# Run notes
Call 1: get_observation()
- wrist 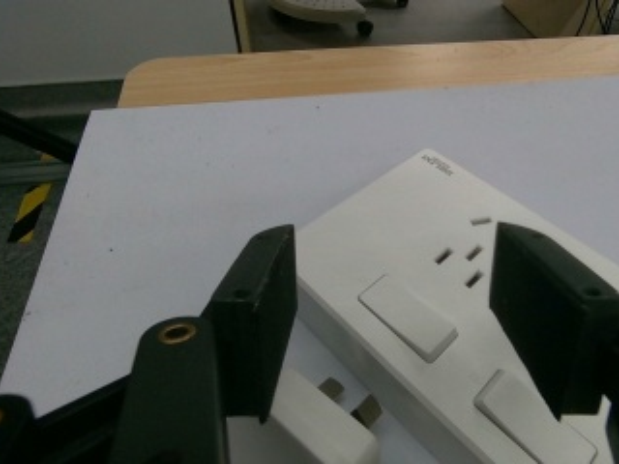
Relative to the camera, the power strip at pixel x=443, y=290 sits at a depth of 13.2 cm.
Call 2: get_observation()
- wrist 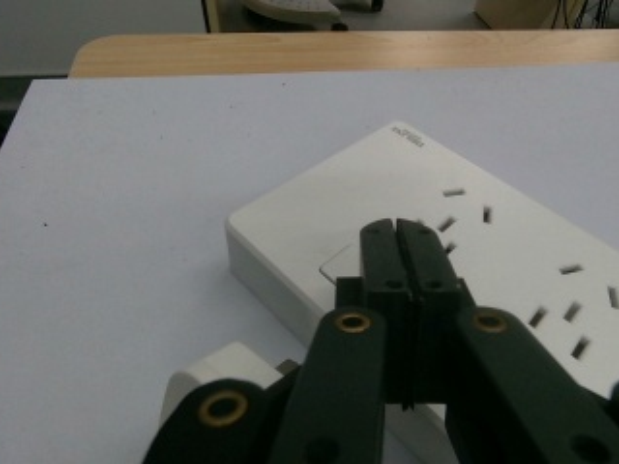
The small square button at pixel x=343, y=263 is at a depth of 12.0 cm.
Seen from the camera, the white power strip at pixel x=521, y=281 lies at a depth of 11.8 cm.
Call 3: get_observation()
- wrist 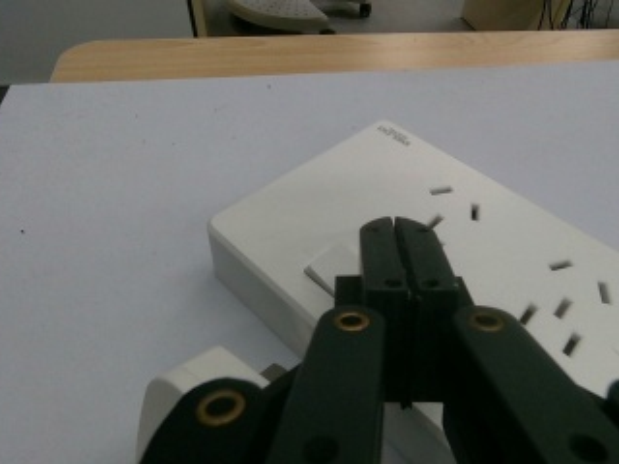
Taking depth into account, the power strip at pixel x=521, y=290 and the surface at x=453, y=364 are 5.8 cm apart.
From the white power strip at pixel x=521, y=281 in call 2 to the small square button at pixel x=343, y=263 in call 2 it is 5.3 cm.
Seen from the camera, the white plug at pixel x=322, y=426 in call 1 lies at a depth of 9.8 cm.
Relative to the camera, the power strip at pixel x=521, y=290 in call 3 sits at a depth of 11.3 cm.
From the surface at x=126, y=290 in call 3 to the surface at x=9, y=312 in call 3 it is 3.3 cm.
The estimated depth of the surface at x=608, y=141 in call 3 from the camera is 20.5 cm.
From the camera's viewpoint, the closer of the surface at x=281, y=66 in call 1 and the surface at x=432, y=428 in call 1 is the surface at x=432, y=428 in call 1.
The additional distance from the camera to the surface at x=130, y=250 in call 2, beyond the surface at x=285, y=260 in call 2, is 3.3 cm.
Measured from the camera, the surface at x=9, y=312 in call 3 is 13.6 cm away.
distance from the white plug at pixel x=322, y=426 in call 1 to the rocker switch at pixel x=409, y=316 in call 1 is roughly 4.3 cm
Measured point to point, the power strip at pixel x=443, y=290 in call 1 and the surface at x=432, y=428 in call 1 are 4.1 cm apart.
